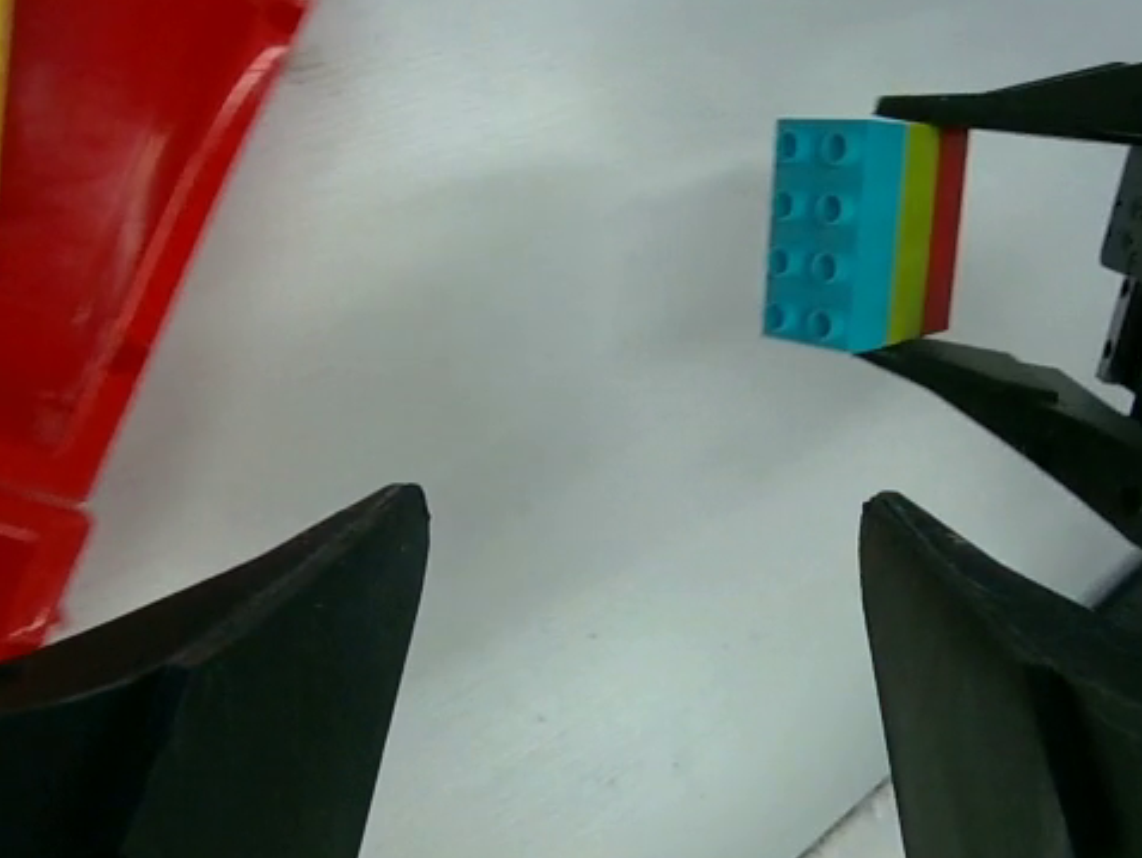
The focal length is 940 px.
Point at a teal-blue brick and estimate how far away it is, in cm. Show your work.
Location: (837, 178)
Edge pixels: (825, 347), (843, 121)
Apparent span = √((843 − 825)² + (347 − 121)²) = 227 px
Physical span ≈ 6.0 cm
Distance from the camera = focal length × physical span / apparent span = 940 × 6.0 / 227 = 24.8 cm
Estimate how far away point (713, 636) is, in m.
0.437
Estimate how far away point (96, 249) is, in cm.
26.6
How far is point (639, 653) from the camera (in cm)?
41.3
